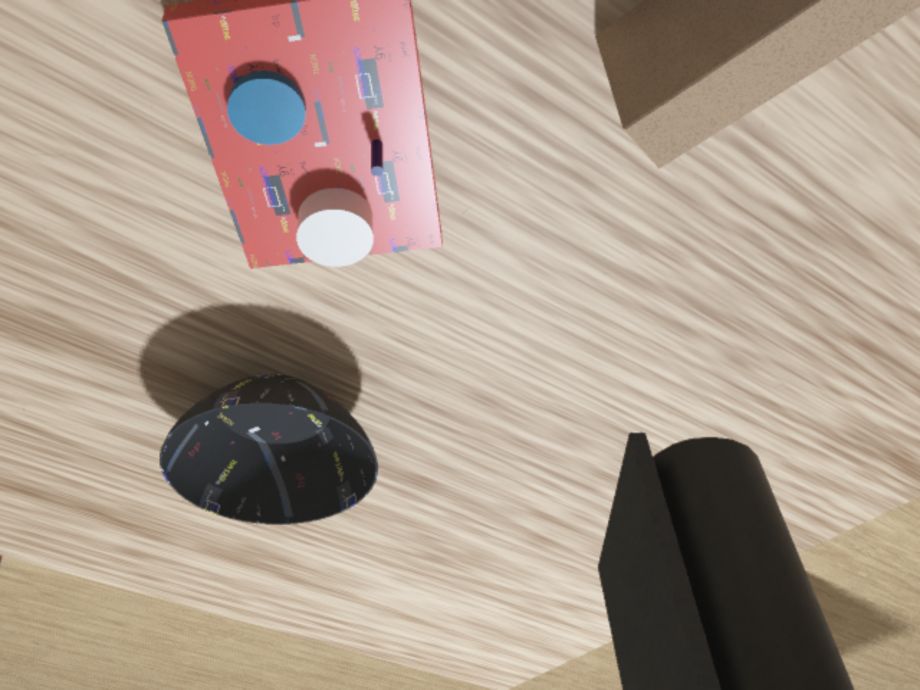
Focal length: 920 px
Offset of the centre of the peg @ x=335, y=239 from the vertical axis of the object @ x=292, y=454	191 millimeters
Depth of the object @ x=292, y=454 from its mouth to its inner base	47 millimeters
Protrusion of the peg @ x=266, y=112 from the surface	7 millimeters
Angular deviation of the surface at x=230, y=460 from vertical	40 deg
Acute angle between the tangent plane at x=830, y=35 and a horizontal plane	0 deg
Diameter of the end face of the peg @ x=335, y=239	40 millimeters
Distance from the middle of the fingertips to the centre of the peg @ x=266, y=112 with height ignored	170 millimeters
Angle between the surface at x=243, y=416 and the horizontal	0 deg
